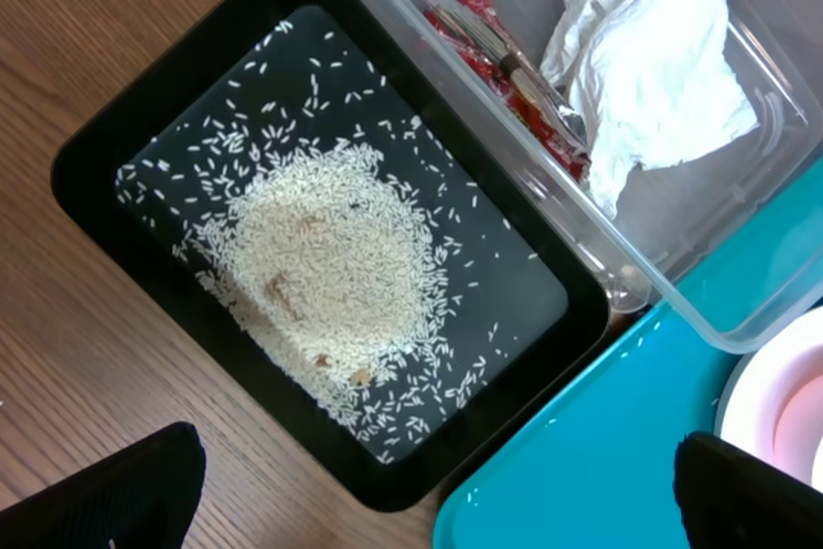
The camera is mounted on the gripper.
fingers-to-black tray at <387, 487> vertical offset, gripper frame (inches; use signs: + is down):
7.2
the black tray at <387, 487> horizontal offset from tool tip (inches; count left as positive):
1.3
